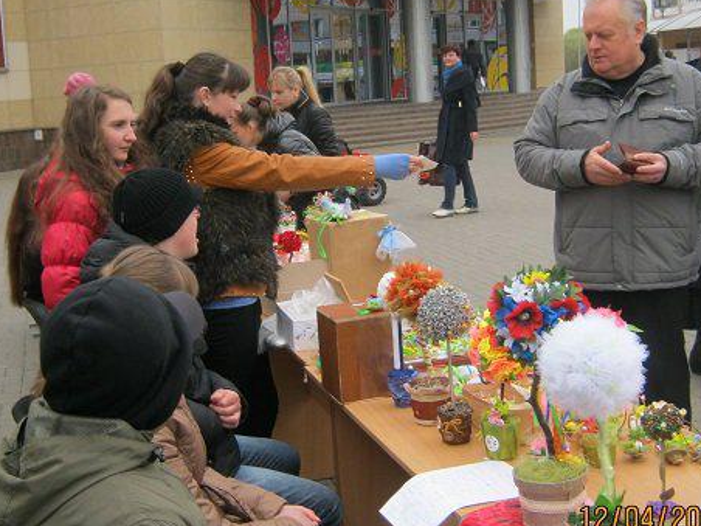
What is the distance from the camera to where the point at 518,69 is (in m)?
28.5

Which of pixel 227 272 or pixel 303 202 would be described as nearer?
pixel 227 272

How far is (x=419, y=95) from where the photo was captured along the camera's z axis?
80.0 ft

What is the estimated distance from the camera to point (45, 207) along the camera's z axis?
11.8ft

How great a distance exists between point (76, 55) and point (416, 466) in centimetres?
1965

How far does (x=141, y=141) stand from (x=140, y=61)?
56.1 ft

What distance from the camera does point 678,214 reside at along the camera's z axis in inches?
132

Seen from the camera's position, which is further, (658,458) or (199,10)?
(199,10)

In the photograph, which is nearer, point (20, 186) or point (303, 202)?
point (20, 186)

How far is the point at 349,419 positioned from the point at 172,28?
1784 centimetres

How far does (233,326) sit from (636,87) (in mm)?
1698

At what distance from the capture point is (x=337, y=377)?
10.7 ft

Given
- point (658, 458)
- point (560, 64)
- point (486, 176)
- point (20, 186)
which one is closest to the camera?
point (658, 458)

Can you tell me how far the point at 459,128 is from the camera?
1166cm

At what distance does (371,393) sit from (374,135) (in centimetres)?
1872

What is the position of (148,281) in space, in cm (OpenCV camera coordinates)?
(-55, 5, 267)

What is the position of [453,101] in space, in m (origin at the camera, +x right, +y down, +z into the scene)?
(1.24, -1.94, 11.76)

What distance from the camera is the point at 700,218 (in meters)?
3.47

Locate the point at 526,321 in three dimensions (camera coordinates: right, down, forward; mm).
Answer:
(431, 144, 2395)

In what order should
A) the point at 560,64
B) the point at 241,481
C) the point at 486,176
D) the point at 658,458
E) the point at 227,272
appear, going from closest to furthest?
the point at 658,458 < the point at 241,481 < the point at 227,272 < the point at 486,176 < the point at 560,64

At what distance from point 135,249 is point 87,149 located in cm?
98

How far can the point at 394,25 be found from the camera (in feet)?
87.7

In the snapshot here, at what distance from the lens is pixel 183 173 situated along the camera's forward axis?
3707mm
